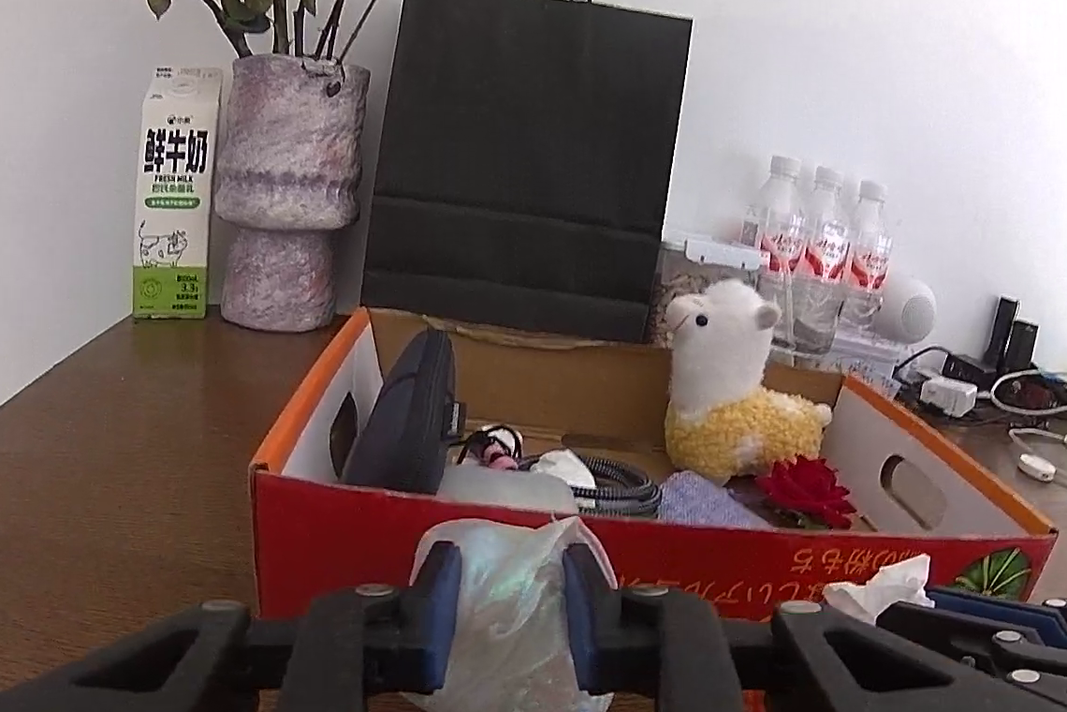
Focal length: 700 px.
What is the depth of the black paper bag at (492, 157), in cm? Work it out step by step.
Physical size ~ 25.1 cm
Opposite edges: (380, 140), (668, 184)
Size in pixels = sqrt((668 - 380)**2 + (184 - 140)**2) = 291 px
Distance from the camera = focal length * physical size / size in pixels = 700 * 25.1 / 291 = 60.4 cm
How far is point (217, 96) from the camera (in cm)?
54.9
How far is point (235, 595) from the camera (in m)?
0.255
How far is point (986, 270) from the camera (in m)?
0.779
